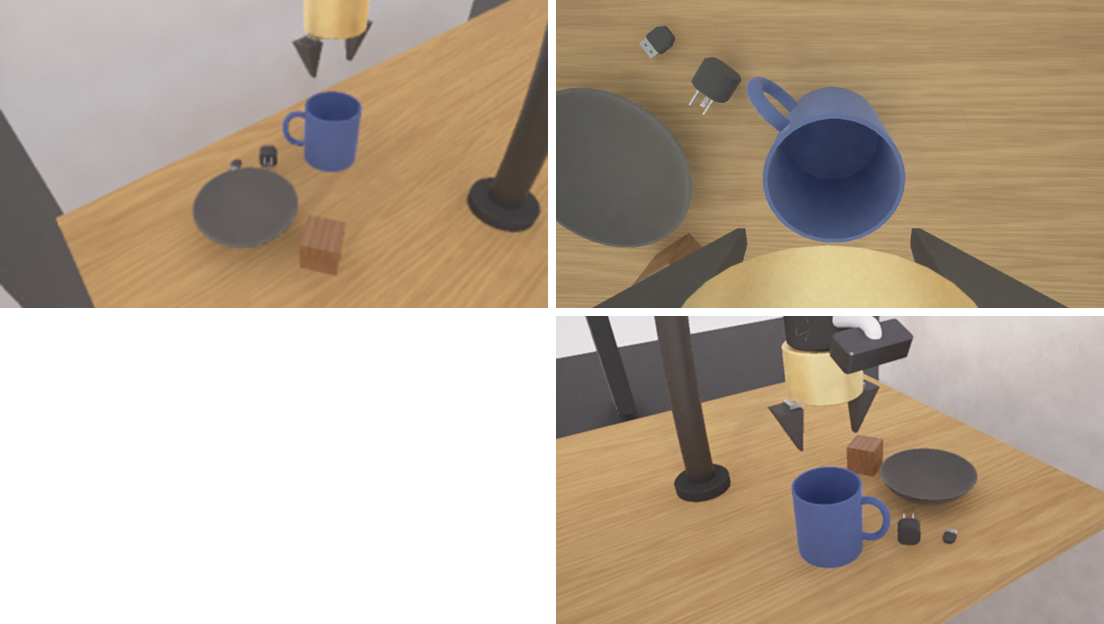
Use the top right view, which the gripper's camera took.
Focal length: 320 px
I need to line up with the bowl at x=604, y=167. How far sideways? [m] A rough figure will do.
Maybe 0.21 m to the left.
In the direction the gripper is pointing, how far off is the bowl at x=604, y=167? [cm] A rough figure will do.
Around 16 cm to go.
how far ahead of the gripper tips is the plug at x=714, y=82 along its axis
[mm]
132 mm along the approach axis.
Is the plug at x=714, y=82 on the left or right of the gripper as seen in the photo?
Looks like left.
